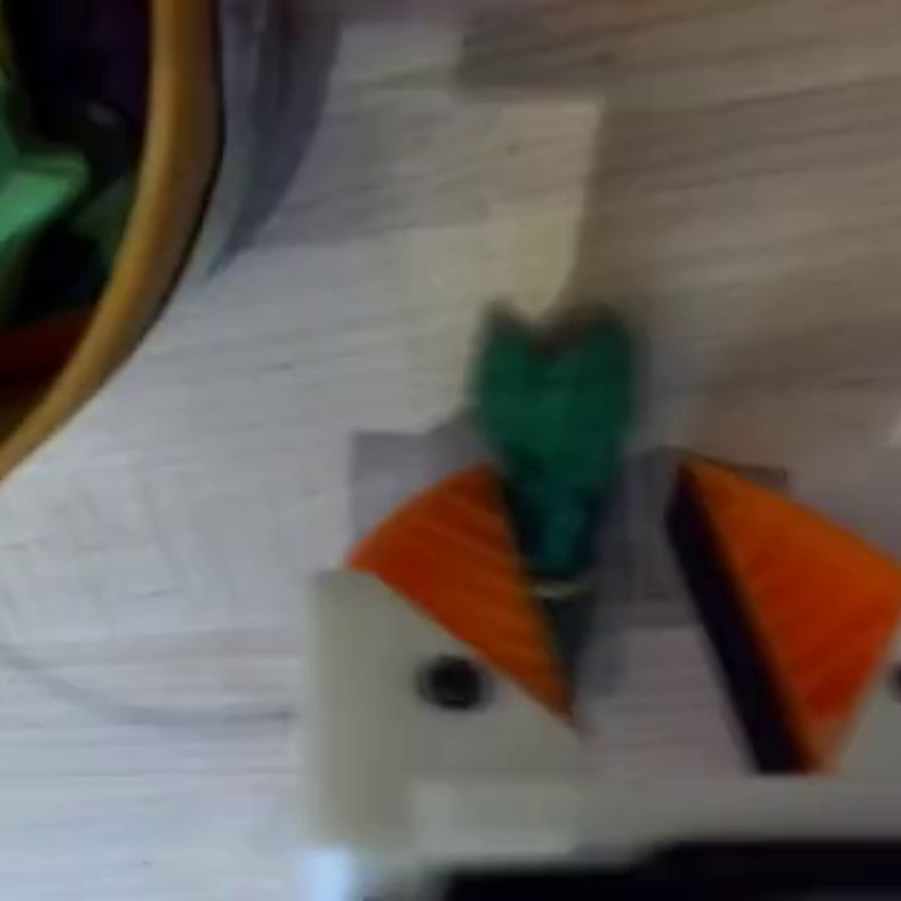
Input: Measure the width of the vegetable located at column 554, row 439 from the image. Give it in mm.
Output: roughly 29 mm
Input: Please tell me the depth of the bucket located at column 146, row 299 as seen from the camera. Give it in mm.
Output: roughly 108 mm
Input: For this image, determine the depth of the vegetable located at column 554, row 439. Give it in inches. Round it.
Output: roughly 8 in
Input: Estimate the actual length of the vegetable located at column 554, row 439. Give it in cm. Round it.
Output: roughly 6 cm
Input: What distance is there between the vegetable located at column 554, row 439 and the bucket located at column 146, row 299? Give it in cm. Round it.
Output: roughly 11 cm
